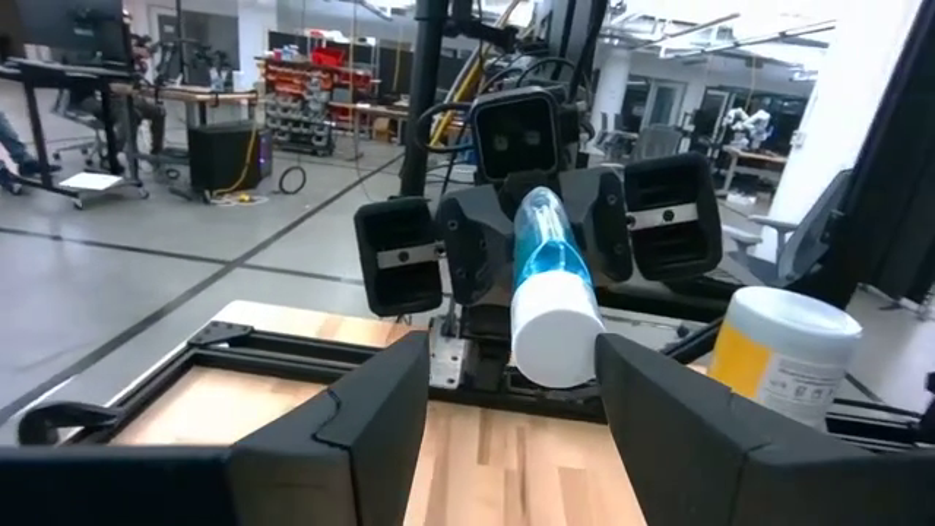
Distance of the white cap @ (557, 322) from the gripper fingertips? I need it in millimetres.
12 mm
